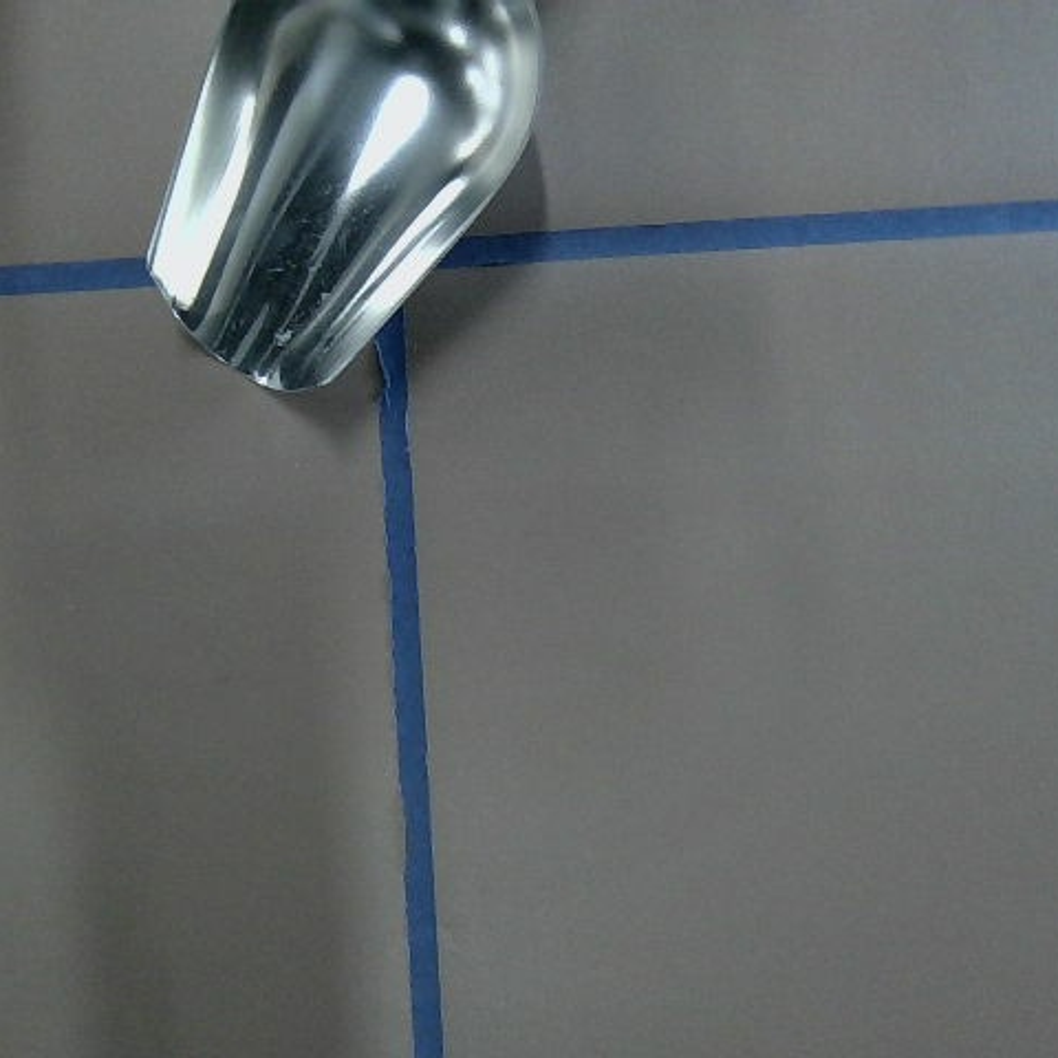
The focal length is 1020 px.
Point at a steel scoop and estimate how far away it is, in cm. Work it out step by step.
Position in the image: (358, 126)
Edges: (189, 124), (474, 217)
Size in the image = √((474 - 189)² + (217 - 124)²) = 300 px
Actual size ≈ 9.2 cm
Depth = focal length × actual size / size in the image = 1020 × 9.2 / 300 = 31.3 cm
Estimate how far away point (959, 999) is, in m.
0.343
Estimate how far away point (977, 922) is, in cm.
34.2
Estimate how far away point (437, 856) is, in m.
0.346
